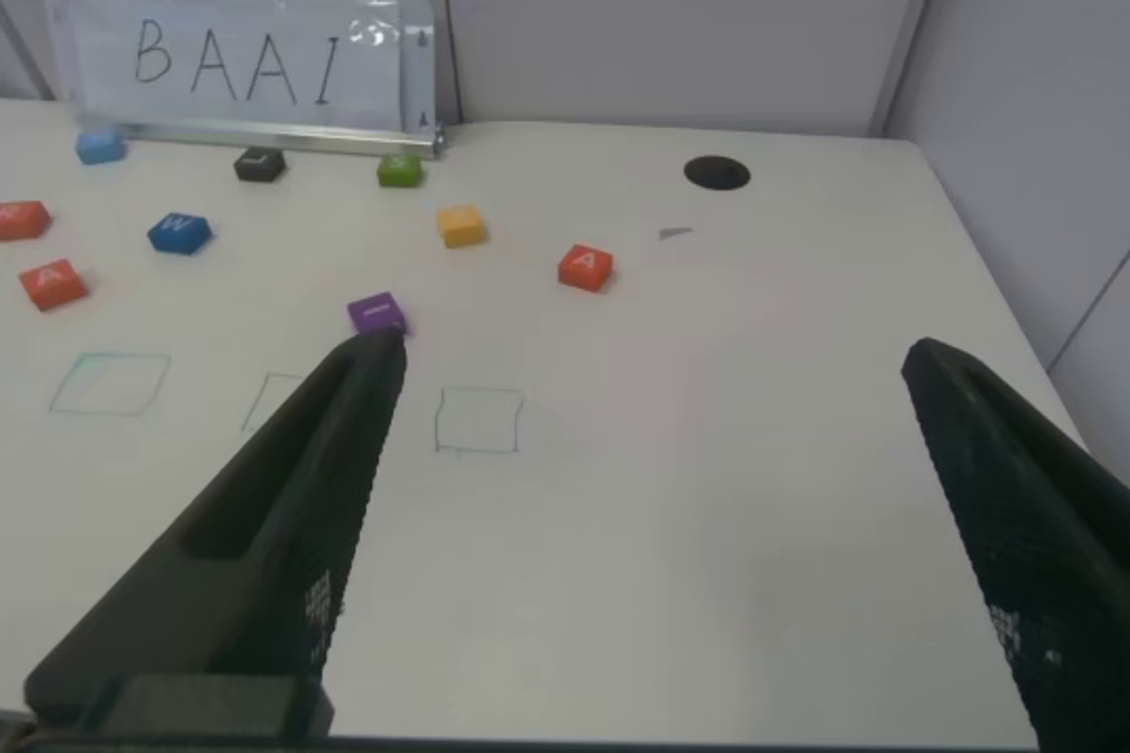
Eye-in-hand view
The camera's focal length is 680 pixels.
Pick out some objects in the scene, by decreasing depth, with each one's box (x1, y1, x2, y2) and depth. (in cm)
1. small whiteboard: [48, 0, 439, 153]; 58.9 cm
2. blue letter block: [75, 132, 126, 165]; 57.8 cm
3. black letter block: [234, 146, 287, 182]; 56.3 cm
4. green letter block: [377, 155, 423, 186]; 56.3 cm
5. yellow letter block: [437, 205, 488, 249]; 50.8 cm
6. blue letter block: [149, 213, 211, 255]; 49.5 cm
7. red letter block: [559, 245, 613, 293]; 48.2 cm
8. red letter block: [19, 259, 88, 312]; 45.1 cm
9. purple letter block: [347, 293, 408, 335]; 44.3 cm

